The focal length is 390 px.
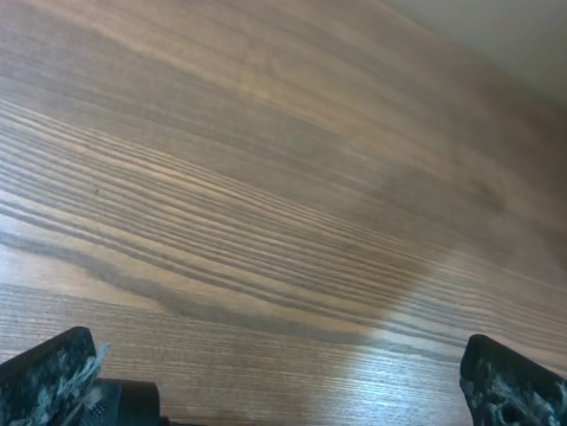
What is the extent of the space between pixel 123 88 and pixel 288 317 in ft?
0.931

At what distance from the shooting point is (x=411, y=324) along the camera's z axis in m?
0.431

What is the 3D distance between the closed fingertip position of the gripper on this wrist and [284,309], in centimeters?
27.9

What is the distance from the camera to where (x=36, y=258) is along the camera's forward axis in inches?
11.50

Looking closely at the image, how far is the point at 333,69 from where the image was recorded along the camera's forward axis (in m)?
0.568

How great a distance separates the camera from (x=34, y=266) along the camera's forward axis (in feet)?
0.950

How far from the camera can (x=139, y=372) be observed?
292 mm

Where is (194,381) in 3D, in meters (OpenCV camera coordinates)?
(-0.072, 0.135, 0.306)

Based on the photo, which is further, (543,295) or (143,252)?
(543,295)

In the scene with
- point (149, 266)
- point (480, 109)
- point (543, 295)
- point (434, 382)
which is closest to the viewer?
point (149, 266)

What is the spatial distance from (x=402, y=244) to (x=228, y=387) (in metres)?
0.274

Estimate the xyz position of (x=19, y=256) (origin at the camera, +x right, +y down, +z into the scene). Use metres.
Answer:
(-0.200, 0.033, 0.288)

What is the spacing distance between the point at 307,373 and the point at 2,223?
0.282m

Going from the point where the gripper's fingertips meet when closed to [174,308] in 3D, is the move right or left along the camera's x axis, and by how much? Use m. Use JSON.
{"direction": "left", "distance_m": 0.091}

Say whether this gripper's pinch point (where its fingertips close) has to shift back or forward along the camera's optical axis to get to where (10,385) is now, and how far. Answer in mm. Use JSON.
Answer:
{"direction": "back", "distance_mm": 29}

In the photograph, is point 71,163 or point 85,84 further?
point 85,84

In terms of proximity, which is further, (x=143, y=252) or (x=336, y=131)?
(x=336, y=131)

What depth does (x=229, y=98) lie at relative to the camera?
45.0 cm

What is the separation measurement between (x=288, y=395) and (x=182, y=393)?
9.3cm

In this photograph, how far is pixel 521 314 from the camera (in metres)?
0.528

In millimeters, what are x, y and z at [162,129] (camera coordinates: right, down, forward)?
(-123, -85, 390)

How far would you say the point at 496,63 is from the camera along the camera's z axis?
33.11 inches

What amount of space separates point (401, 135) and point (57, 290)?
1.582ft

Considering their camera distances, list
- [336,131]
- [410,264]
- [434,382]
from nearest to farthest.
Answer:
[434,382], [410,264], [336,131]

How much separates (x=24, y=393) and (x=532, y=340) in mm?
606

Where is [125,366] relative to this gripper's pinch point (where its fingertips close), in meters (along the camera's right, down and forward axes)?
(-0.119, 0.082, 0.194)

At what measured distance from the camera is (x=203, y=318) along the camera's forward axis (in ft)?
1.084
